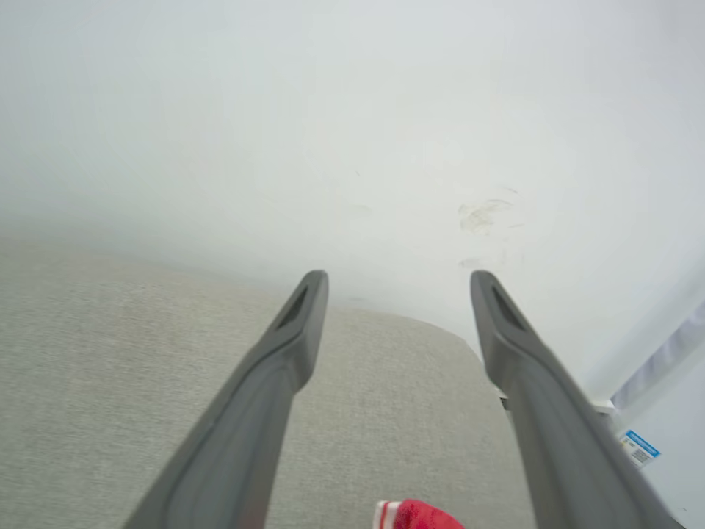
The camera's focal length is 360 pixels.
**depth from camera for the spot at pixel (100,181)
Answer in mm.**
563

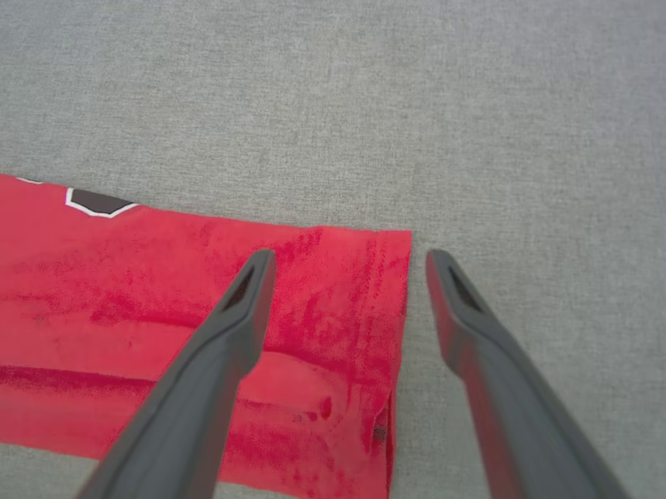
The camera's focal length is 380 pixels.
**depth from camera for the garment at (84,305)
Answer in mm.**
191

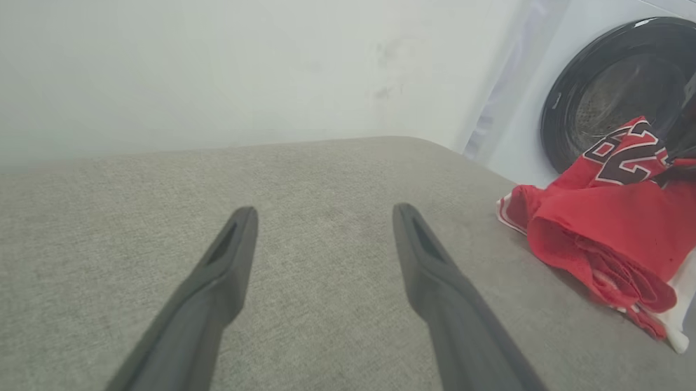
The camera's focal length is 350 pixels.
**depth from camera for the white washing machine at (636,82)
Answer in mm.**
943

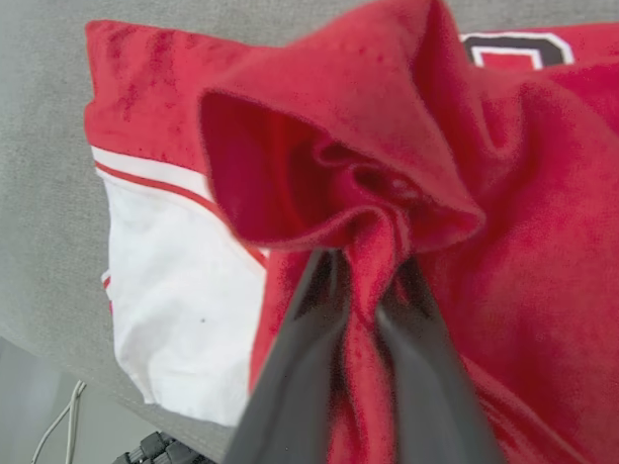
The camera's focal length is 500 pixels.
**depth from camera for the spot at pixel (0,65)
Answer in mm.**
429

